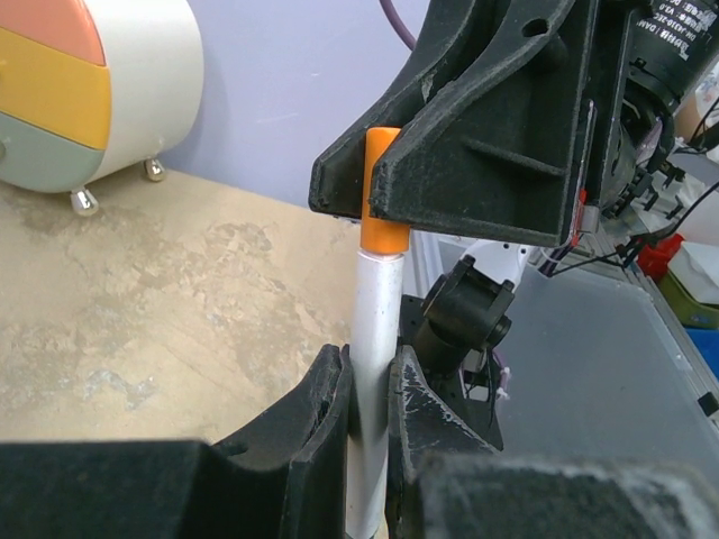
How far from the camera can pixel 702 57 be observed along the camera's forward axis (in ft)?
0.662

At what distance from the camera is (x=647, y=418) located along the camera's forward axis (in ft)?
2.092

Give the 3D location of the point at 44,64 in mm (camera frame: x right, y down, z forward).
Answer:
(-285, -186, 460)

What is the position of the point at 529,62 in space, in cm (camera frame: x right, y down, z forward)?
(5.2, -6.3, 14.4)

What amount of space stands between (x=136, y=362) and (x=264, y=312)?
5.65 inches

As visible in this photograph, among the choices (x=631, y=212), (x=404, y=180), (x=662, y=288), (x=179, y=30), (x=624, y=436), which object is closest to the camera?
(x=404, y=180)

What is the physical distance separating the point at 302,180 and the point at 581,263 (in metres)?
0.536

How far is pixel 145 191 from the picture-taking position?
64.4 cm

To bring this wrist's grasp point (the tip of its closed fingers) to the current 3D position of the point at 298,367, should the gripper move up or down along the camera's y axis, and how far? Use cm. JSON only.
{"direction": "down", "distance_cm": 7.9}

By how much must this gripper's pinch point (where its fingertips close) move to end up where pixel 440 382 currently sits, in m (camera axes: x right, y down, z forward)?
(0.089, 0.104, 0.399)

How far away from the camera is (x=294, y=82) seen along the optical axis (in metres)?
0.667

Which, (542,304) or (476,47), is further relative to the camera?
(542,304)

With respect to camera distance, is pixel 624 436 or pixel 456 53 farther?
pixel 624 436

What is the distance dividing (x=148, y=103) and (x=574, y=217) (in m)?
0.493

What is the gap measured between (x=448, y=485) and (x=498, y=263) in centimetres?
46.5

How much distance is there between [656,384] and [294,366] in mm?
559

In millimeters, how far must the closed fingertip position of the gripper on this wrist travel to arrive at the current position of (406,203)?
56

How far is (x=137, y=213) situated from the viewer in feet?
1.998

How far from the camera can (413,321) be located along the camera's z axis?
0.602m

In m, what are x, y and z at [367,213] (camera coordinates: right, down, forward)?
(0.002, -0.014, 0.120)

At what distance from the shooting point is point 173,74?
547 mm

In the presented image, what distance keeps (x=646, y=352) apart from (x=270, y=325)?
61.2 cm

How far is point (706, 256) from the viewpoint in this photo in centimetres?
232.8

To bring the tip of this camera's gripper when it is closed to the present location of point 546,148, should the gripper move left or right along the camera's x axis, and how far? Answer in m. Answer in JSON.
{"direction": "right", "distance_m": 0.055}

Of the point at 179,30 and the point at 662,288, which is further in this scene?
the point at 662,288

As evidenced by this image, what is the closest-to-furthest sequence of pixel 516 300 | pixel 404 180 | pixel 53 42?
pixel 404 180 < pixel 53 42 < pixel 516 300

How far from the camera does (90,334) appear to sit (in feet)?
1.545
